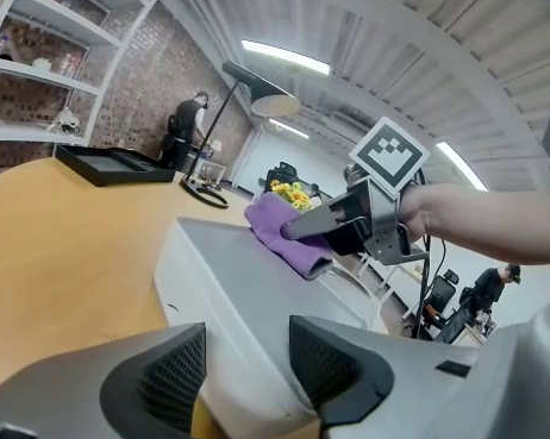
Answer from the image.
[request] How far do you reckon point column 327, row 143 is from point column 235, row 364 (millimetres)? No need to be exact. Tell me briefly.
[reply] Going straight from point column 327, row 143 to point column 235, row 364 covers 5589 mm.
[request] Estimate the real-world distance between point column 241, row 368 and point column 244, row 351. (in millimetres) No need to be exact. Tell me briefly.
[reply] The distance from point column 241, row 368 to point column 244, row 351 is 11 mm.
[request] What's the camera depth reading for point column 235, row 364 (millimetres)? No need to be exact. Tell me briefly.
[reply] In this image, the depth of point column 235, row 364 is roughly 82 mm.
